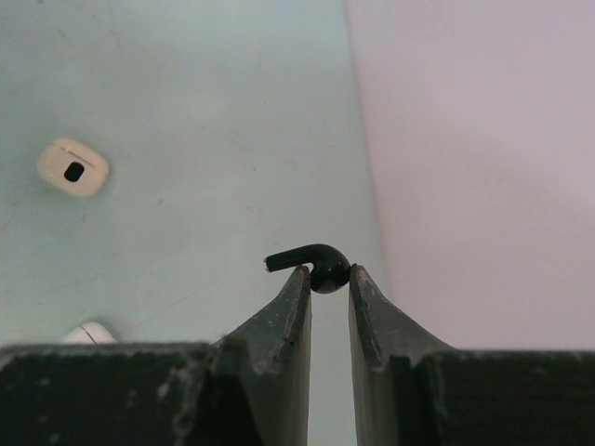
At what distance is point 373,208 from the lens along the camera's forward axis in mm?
706

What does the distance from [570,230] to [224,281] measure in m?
0.45

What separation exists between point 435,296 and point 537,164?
270mm

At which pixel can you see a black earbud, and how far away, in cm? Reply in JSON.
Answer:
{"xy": [320, 265], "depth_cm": 14.2}

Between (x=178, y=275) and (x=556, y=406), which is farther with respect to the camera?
(x=178, y=275)

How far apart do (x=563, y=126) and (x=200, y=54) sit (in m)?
0.46

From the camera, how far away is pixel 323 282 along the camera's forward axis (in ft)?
0.47

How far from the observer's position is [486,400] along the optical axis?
3.0 centimetres

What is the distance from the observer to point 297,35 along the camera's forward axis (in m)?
0.60

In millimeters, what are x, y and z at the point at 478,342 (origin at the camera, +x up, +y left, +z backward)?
(-193, -291, -620)

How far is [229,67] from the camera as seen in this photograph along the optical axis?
0.52 metres

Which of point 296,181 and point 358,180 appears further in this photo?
point 358,180

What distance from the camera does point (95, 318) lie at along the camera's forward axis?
40.1 centimetres

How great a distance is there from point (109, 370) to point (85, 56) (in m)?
0.45

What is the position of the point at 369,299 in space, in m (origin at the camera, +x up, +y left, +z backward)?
(-0.020, -0.019, -0.102)

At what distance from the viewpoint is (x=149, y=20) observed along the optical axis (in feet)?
1.48

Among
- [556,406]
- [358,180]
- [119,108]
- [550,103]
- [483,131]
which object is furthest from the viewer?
[358,180]

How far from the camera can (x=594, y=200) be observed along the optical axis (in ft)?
1.54
